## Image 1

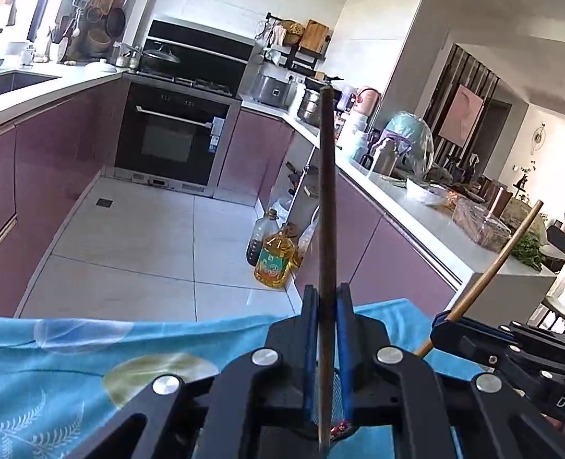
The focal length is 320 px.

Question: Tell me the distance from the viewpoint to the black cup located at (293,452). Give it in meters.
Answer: It's about 0.26 m away.

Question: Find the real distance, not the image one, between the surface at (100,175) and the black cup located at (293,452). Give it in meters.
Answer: About 2.41 m apart.

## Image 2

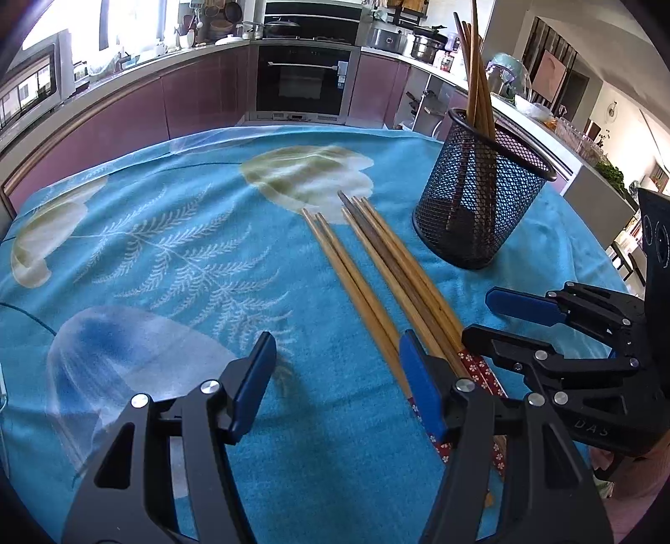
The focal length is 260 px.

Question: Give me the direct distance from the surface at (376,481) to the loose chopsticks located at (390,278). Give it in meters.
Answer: 0.12 m or so.

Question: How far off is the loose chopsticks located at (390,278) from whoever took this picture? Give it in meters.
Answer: The depth is 0.16 m.

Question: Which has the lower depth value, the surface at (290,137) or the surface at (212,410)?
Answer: The closer one is the surface at (212,410).

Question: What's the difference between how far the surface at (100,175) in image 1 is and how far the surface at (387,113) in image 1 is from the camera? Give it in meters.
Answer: Depth difference is 0.42 m.

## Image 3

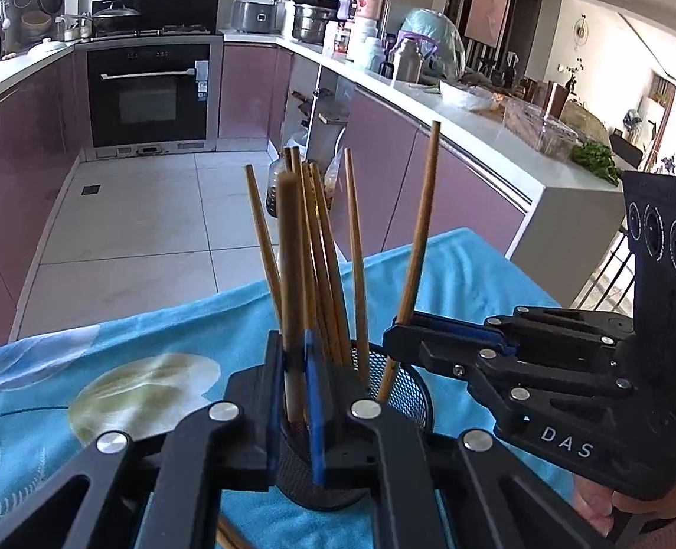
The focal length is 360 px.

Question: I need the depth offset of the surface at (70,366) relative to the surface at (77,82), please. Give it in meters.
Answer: Close to -1.23 m.

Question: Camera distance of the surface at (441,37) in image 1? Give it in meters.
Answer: It's roughly 1.51 m from the lens.

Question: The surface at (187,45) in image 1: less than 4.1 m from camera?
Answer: Yes.

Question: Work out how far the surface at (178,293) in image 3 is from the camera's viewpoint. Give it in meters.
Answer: The surface at (178,293) in image 3 sits about 1.26 m away.

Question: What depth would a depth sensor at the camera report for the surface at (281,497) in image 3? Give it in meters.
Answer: About 0.22 m.

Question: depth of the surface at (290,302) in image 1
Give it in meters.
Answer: 1.69 m or so.

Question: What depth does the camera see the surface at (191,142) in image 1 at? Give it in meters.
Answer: Maybe 2.21 m.

